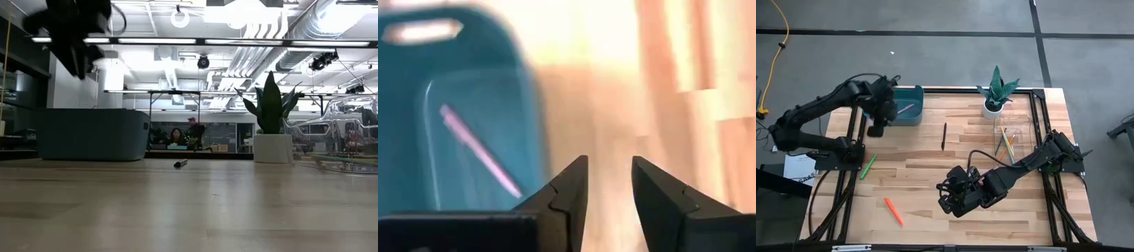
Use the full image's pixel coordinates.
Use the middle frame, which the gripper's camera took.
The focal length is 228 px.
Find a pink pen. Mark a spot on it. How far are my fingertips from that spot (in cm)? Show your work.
Where the fingertips would meet: pixel (613, 167), depth ≈ 11.0 cm
Pink pen: pixel (479, 151), depth ≈ 28.2 cm
Ahead = object depth - fingertip depth = 28.2 - 11.0 = 17.2 cm
Right of the fingertips ≈ -15.2 cm
Down from the fingertips ≈ 1.1 cm
Straight-line distance = sqrt(ahead^2 + right^2 + down^2) = sqrt(17.2^2 + (-15.2)^2 + 1.1^2) = 23.0 cm
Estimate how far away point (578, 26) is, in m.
0.278
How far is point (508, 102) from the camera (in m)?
0.281
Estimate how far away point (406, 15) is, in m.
0.276
